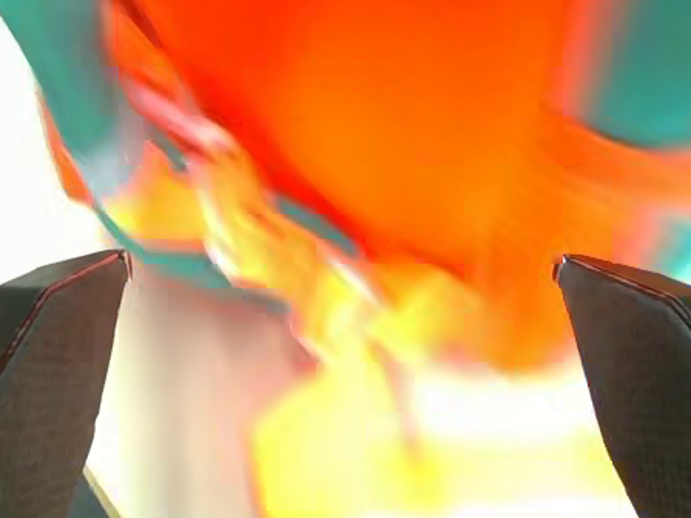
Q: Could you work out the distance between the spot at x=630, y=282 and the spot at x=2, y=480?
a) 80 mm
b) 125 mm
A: a) 80 mm
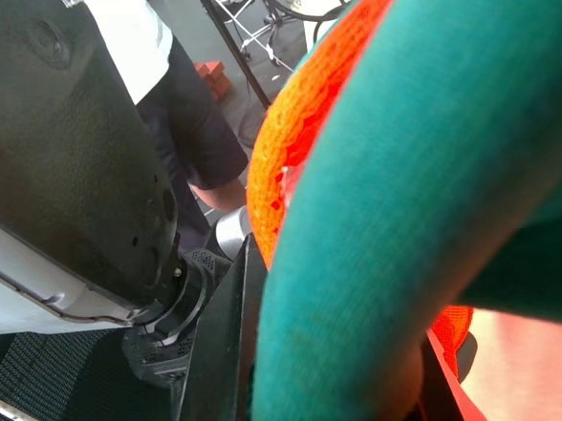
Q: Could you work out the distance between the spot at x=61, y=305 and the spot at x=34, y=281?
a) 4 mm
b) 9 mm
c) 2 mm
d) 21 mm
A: d) 21 mm
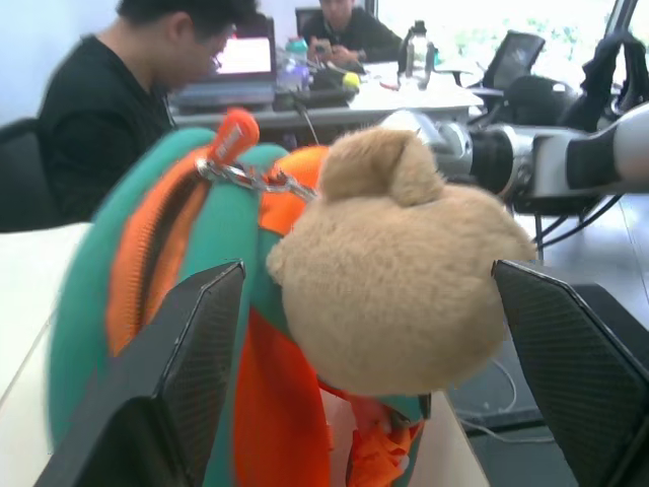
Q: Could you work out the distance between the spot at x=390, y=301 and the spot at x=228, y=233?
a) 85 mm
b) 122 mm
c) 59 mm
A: c) 59 mm
